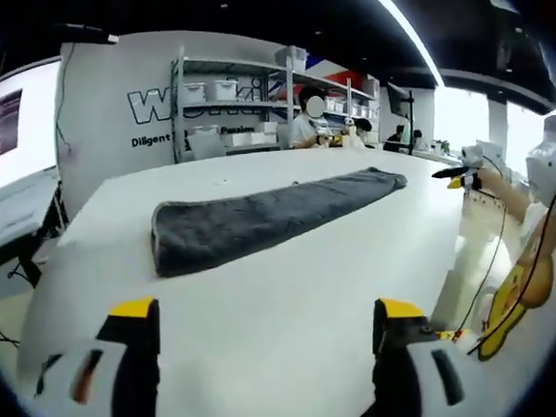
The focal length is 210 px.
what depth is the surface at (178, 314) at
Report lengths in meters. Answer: 0.16 meters.
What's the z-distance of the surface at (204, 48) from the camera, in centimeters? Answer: 212 centimeters.
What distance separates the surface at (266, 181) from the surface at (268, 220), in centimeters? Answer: 30 centimeters.
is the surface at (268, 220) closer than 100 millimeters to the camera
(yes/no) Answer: No.
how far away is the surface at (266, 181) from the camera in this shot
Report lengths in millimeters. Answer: 597 millimeters.
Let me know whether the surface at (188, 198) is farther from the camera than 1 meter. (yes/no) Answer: No.
